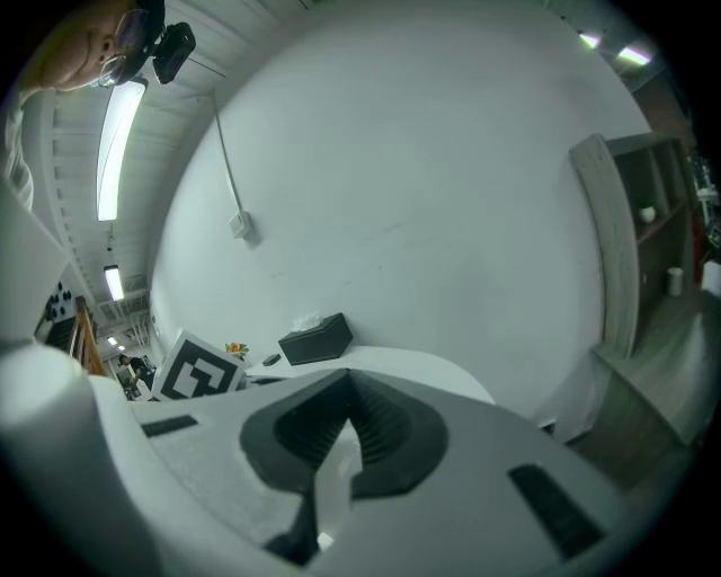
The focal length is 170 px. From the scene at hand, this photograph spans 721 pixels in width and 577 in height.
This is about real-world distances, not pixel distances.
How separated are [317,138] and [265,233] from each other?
1.283 ft

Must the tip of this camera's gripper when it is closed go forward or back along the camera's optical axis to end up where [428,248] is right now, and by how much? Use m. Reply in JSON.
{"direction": "forward", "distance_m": 0.311}

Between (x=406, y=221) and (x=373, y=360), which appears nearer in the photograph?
(x=373, y=360)

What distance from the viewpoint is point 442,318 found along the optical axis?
44.0 centimetres

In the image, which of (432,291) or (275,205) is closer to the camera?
(432,291)

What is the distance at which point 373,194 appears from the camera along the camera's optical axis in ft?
1.431

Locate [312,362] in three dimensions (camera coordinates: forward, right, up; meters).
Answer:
(0.497, -0.120, -0.224)

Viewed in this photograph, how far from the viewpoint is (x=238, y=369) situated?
0.130 m

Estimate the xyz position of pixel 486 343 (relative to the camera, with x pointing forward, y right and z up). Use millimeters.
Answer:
(404, 388, -153)

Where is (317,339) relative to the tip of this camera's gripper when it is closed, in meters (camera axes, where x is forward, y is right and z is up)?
(0.361, -0.091, -0.088)

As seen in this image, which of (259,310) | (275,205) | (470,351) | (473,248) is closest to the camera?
(473,248)

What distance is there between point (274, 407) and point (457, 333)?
504 millimetres

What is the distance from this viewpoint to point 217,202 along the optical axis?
0.673 meters

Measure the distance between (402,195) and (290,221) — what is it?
0.377 metres

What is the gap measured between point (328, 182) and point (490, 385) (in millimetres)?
832

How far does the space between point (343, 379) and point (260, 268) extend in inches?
26.46

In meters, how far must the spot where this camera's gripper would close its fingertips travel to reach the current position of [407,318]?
0.409

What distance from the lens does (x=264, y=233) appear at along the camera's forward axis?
23.65 inches

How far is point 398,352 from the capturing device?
1.181ft

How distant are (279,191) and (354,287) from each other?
44.1 centimetres

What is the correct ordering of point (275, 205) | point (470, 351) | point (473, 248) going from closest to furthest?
point (473, 248) < point (470, 351) < point (275, 205)

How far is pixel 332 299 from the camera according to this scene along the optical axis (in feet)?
1.815

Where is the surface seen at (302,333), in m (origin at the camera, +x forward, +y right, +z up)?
(0.504, -0.151, -0.132)

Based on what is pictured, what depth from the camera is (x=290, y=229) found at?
1.821ft

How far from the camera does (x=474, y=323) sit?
408mm

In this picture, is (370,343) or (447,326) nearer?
(447,326)

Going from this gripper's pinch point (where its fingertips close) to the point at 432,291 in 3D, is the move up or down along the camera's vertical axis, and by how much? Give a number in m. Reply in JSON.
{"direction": "up", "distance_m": 0.050}
